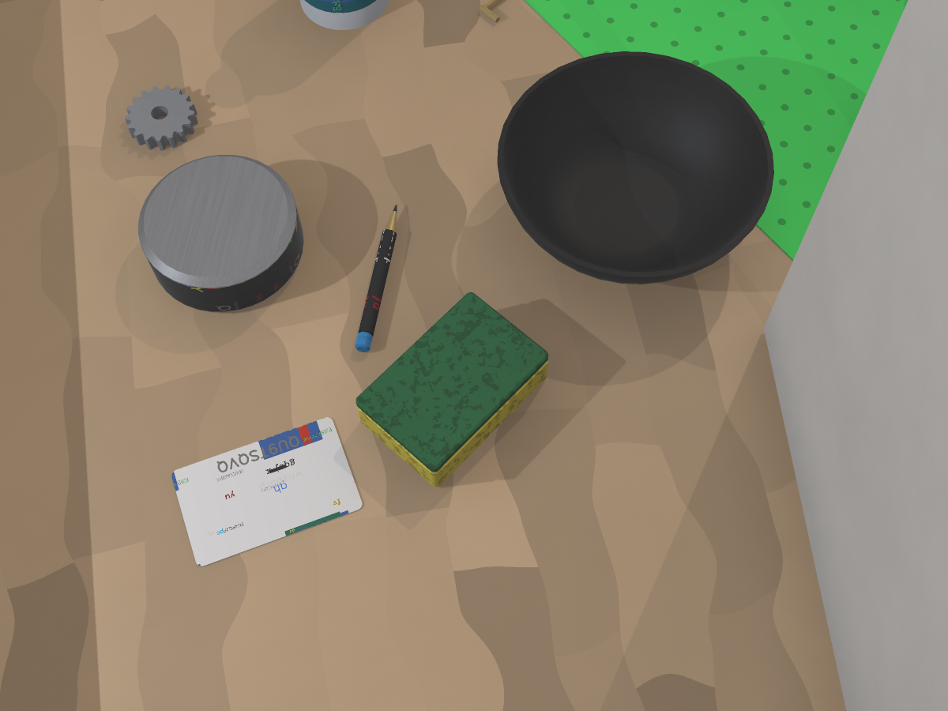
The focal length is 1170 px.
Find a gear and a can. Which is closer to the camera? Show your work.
Gear: at (165, 127), depth ~ 68.2 cm
Can: at (221, 233), depth ~ 61.8 cm
Compare the depths: 61.8 < 68.2
Closer to the camera: can
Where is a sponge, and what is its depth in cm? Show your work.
Position in the image: (453, 388)
Edges: (391, 448), (514, 325)
Size in pixels = sqrt((514 - 391)**2 + (448 - 325)**2) = 174 px
Real size ~ 8.9 cm
Distance from the camera = focal length * real size / size in pixels = 1170 * 8.9 / 174 = 59.8 cm
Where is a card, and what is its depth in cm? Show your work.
Position in the image: (265, 491)
Edges: (184, 520), (346, 462)
Size in pixels = sqrt((346 - 184)**2 + (520 - 462)**2) = 172 px
Real size ~ 8.5 cm
Distance from the camera = focal length * real size / size in pixels = 1170 * 8.5 / 172 = 57.8 cm
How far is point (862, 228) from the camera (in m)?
0.468
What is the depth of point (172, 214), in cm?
62.4
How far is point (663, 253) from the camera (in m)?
0.643
